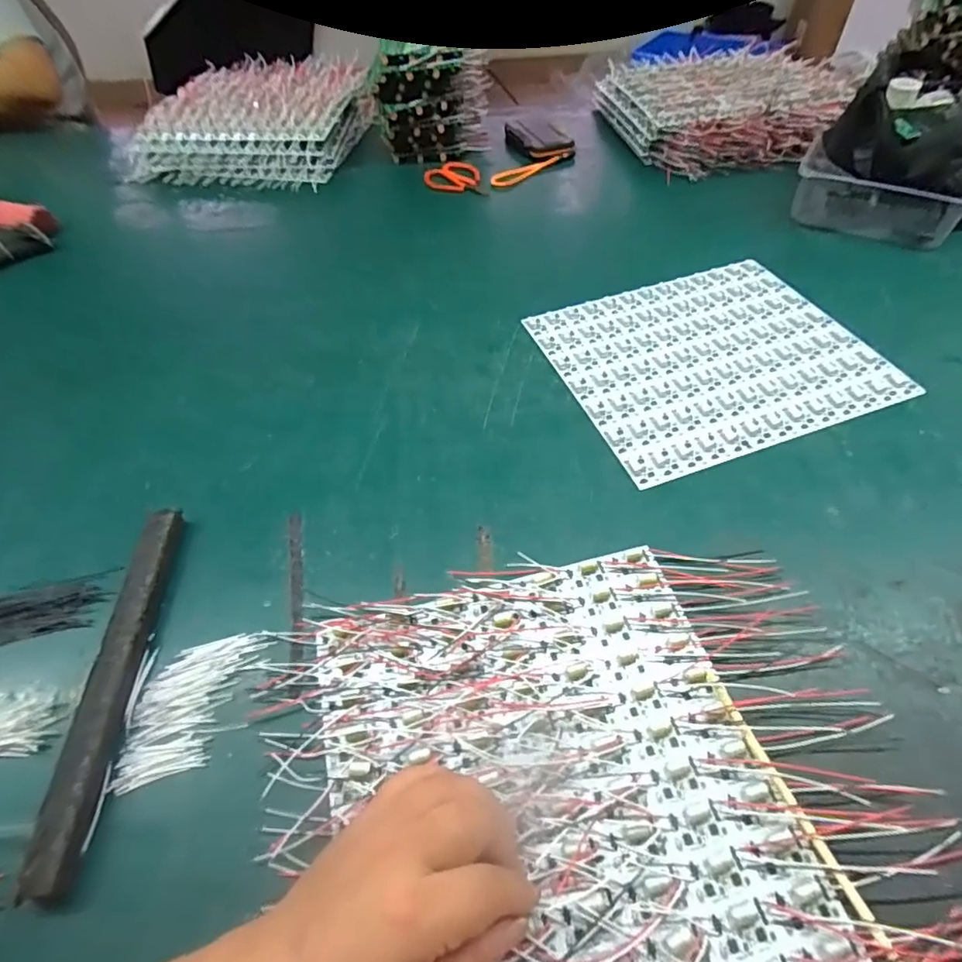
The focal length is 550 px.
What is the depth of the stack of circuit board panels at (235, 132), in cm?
91.8
